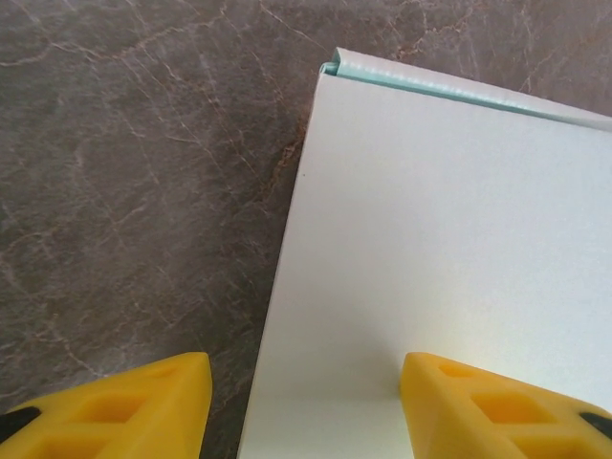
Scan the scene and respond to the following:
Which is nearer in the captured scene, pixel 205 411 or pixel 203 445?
pixel 205 411

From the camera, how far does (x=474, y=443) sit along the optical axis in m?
0.06

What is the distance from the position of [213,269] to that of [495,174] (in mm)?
89

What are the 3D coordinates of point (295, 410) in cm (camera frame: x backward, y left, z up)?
(-9.1, 0.1, -4.4)

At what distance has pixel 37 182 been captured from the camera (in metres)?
0.09

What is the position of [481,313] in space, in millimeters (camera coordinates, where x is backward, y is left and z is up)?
(-100, -48, -22)

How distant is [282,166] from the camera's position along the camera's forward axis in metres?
0.14

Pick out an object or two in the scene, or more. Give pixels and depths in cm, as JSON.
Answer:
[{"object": "pale panel", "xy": [441, 220], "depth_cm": 10.2}]

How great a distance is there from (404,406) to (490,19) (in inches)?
9.24

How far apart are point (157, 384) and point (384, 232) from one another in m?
0.06

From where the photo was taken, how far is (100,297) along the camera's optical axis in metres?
0.10

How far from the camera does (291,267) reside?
0.09 m

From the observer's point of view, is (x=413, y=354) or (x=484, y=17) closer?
(x=413, y=354)

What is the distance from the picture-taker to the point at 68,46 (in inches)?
3.85

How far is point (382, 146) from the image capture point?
0.10m

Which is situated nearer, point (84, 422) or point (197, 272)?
point (84, 422)

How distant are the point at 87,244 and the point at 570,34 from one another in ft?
1.23

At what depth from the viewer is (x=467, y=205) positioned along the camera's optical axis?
4.06 inches
